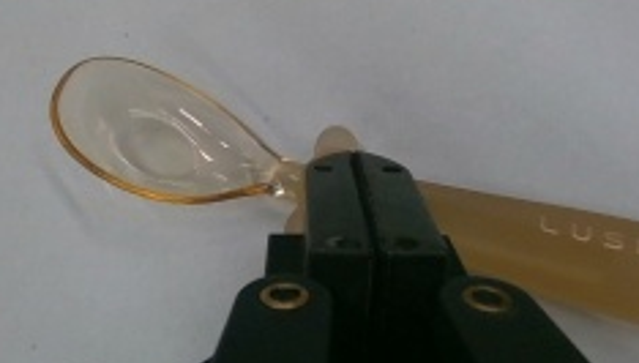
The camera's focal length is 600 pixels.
Input: What's the length of the vector from point x=525, y=200 to point x=53, y=28? (in centimeters) Tell me briefly.
Output: Straight line: 11.3 cm.
Input: depth of point x=405, y=20
(in centimeters) Tell me briefly.
Output: Around 13.9 cm.
Input: Distance of the amber silicone spoon at x=165, y=140 from camera < 6 cm? Reply YES or NO.
Output: NO
Input: Determine whether point x=525, y=200 or point x=402, y=353 is closer to the camera. Tell me briefly.
Output: I'd say point x=402, y=353.
